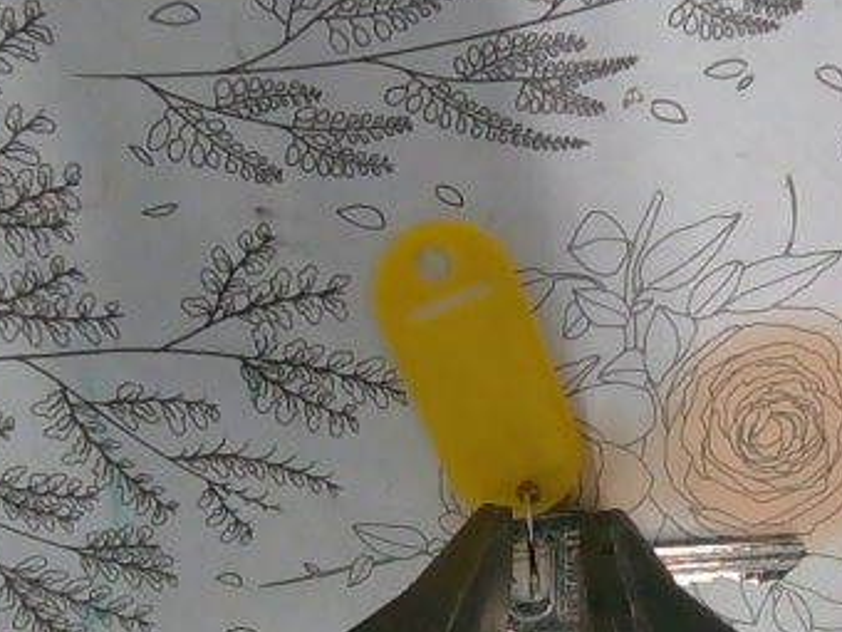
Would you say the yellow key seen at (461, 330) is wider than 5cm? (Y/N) N
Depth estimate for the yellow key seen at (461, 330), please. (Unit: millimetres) 147mm from the camera.
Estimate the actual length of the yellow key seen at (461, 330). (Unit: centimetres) It's about 4.8cm long.
